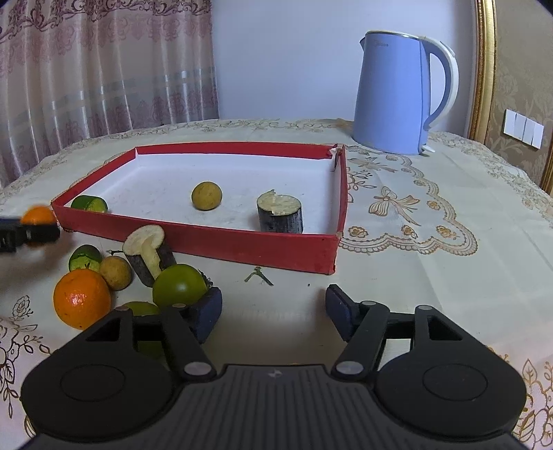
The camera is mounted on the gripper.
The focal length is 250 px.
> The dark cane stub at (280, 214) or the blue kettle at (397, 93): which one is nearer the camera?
The dark cane stub.
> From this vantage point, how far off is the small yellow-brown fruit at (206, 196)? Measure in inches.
About 9.7 in.
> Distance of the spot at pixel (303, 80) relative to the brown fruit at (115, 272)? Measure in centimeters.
About 113.3 cm.
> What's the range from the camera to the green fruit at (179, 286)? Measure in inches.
About 5.6 in.
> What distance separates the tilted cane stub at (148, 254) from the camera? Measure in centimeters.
About 16.1 cm.
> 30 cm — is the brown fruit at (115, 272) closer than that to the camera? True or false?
True.
